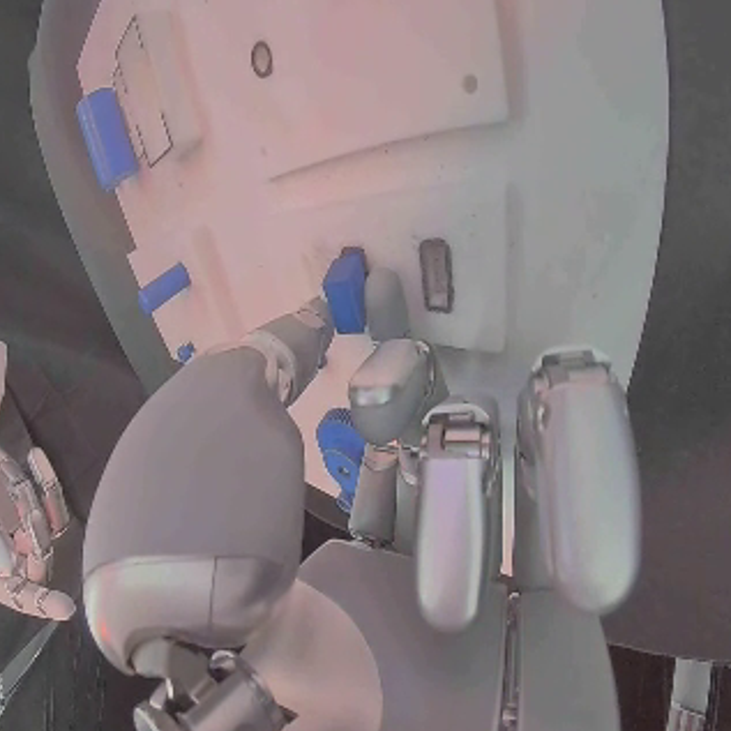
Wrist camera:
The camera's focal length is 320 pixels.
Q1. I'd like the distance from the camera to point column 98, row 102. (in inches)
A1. 5.8 in

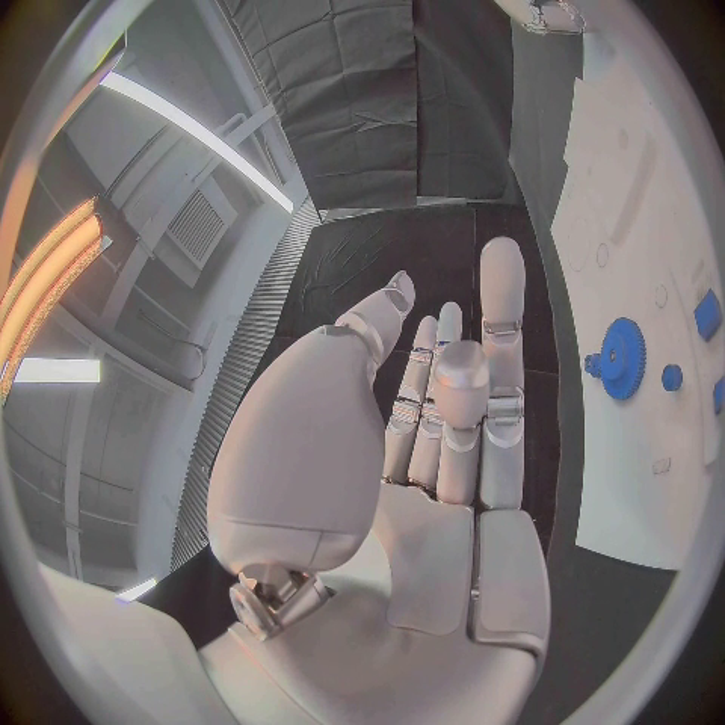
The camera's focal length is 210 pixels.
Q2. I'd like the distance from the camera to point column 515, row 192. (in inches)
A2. 38.2 in

